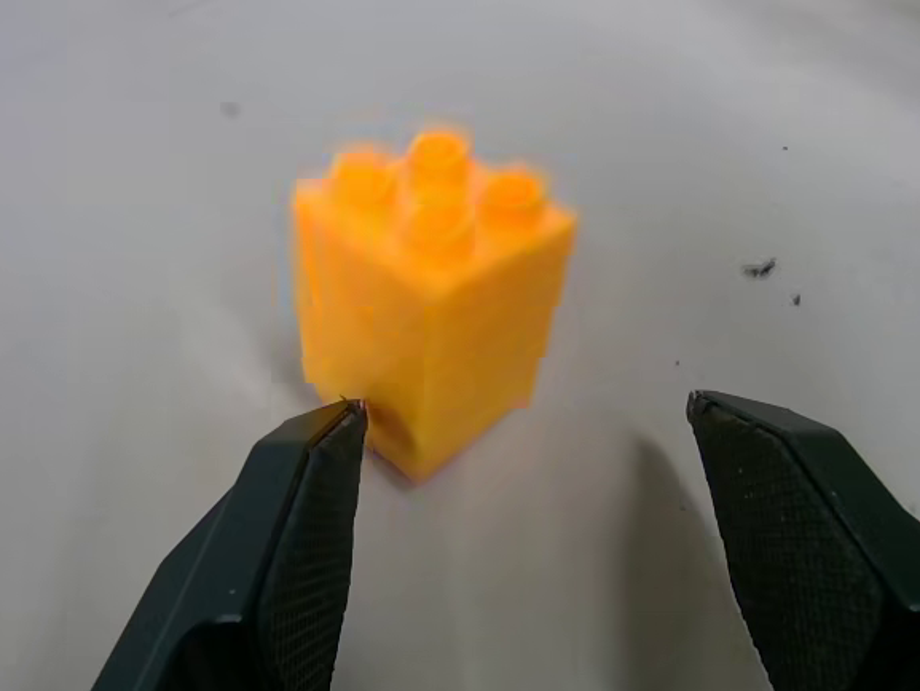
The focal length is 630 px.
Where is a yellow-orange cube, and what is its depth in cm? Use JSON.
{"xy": [431, 251], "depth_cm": 8.1}
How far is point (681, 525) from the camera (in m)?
0.103
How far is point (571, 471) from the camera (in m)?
0.111
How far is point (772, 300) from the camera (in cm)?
13.9
